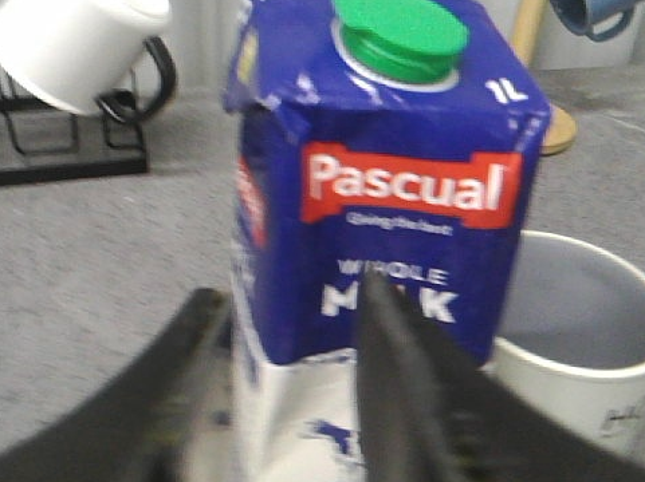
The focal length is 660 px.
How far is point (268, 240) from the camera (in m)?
0.17
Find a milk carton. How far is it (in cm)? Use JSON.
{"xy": [394, 119], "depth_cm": 15.7}
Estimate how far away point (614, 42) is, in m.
0.77
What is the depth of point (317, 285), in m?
0.18
